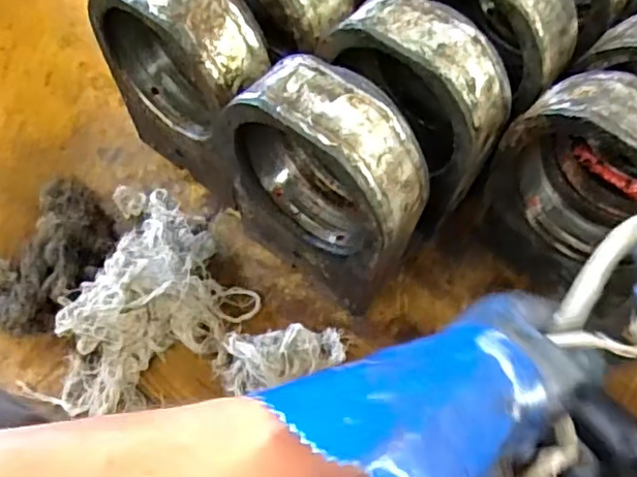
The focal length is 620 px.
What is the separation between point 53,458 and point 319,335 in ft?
1.902

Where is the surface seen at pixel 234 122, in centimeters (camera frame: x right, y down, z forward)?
(-9.0, -12.5, 67.3)

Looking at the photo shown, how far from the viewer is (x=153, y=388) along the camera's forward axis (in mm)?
774

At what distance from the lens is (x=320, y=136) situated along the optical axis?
0.582m

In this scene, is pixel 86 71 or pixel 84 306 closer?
pixel 84 306

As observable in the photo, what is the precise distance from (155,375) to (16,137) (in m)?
0.452

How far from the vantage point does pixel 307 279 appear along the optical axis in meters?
0.856

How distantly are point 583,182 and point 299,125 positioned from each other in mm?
415

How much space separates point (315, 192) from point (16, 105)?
0.536 metres

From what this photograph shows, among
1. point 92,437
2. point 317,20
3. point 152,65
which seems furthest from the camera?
point 152,65

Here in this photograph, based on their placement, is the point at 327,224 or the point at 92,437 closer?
the point at 92,437

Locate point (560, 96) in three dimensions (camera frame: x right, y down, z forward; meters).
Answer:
(0.258, -0.151, 0.657)

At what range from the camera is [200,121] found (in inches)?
34.23

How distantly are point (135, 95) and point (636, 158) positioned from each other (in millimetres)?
616

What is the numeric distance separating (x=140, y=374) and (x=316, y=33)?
0.470 m

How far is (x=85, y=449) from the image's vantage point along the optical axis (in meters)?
0.227

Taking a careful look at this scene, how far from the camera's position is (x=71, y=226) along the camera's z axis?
853mm

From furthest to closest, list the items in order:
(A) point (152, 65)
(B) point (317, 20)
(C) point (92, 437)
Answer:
(A) point (152, 65)
(B) point (317, 20)
(C) point (92, 437)

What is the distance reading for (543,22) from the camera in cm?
70.7

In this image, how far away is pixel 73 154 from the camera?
95.5cm

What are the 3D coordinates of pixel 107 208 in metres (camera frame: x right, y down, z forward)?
(-0.307, -0.044, 0.915)

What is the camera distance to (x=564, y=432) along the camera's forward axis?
0.319 metres
